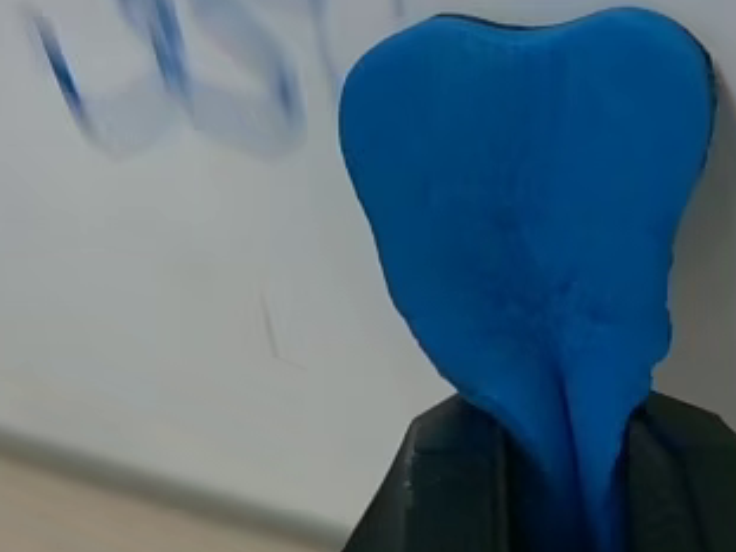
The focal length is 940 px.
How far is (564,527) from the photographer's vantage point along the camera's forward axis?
85 mm

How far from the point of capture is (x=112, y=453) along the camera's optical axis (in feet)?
0.620

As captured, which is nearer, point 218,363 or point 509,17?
point 509,17

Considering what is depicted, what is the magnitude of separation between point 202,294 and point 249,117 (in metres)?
0.034

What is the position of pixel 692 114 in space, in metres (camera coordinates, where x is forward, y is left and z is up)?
(0.087, -0.031, 0.015)

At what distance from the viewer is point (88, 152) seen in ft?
0.435

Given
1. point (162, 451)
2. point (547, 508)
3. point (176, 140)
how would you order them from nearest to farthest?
point (547, 508) < point (176, 140) < point (162, 451)

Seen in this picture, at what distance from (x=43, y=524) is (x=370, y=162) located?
0.132 metres

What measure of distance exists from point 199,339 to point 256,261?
23 millimetres

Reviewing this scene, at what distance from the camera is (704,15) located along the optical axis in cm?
9.1

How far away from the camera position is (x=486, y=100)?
0.296 feet

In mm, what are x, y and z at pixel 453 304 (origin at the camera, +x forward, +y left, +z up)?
(93, -9, -3)

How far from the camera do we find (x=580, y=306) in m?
0.091

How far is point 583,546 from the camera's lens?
8.4cm

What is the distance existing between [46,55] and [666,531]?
0.096 m

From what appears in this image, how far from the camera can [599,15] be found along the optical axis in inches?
3.53

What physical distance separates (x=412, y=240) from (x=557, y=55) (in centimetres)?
2.3

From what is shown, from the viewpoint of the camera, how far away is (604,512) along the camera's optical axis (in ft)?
0.278

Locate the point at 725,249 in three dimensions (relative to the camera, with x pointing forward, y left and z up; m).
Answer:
(0.104, -0.041, 0.003)

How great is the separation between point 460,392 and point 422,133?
26mm

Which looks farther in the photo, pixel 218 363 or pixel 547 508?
pixel 218 363

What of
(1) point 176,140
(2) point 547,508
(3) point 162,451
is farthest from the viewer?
(3) point 162,451
